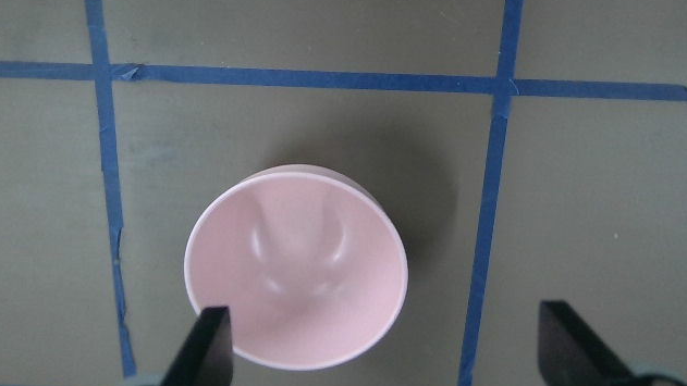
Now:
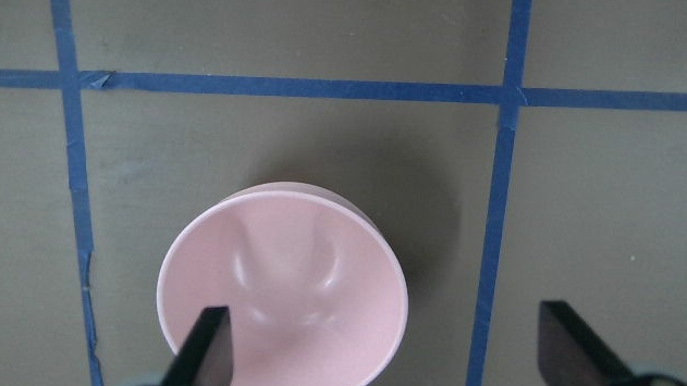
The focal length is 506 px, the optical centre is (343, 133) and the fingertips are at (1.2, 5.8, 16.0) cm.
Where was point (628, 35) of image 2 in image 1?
[613, 30]
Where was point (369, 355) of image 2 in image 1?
[372, 321]
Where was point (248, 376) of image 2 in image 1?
[264, 341]
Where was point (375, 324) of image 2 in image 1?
[378, 293]
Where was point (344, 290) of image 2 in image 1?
[350, 264]
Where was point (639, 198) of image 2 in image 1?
[622, 181]
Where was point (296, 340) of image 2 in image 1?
[307, 309]
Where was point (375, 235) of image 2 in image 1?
[379, 213]
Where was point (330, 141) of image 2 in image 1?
[338, 128]
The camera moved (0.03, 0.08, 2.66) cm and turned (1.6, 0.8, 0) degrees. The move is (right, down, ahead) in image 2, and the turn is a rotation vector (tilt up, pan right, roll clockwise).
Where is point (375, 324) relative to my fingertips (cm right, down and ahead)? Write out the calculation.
Same point in image 1: (378, 293)
Lens distortion: small, but there's too little parallax to triangulate reliably
Depth ≈ 26.2 cm
Right of the camera = (x - centre x) × depth / focal length = (375 - 343) × 26.2 / 506 = 1.7 cm
Down from the camera = (y - centre y) × depth / focal length = (324 - 133) × 26.2 / 506 = 9.9 cm
Offset = (right, down, depth) - fingertips = (1.7, 9.9, 26.2) - (1.2, 5.8, 16.0) = (0.5, 4.1, 10.2) cm
Between the fingers? no
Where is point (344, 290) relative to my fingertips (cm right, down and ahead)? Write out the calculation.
Same point in image 1: (350, 264)
Lens distortion: small, but there's too little parallax to triangulate reliably
Depth ≈ 29.0 cm
Right of the camera = (x - centre x) × depth / focal length = (344 - 343) × 29.0 / 506 = 0.1 cm
Down from the camera = (y - centre y) × depth / focal length = (290 - 133) × 29.0 / 506 = 9.0 cm
Offset = (right, down, depth) - fingertips = (0.1, 9.0, 29.0) - (1.2, 5.8, 16.0) = (-1.1, 3.2, 13.0) cm
Between the fingers? no
